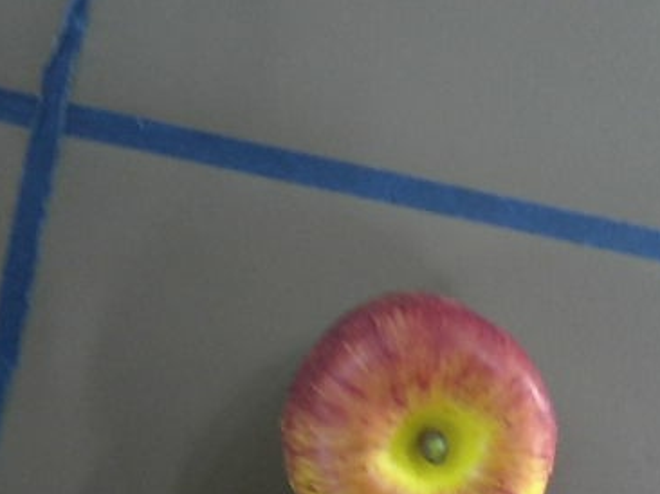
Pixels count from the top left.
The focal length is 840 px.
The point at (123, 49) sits 26.0 centimeters from the camera.
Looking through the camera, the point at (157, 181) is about 25.8 centimeters away.
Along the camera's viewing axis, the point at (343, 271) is 25.7 centimeters out.
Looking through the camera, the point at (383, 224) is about 25.8 centimeters away.
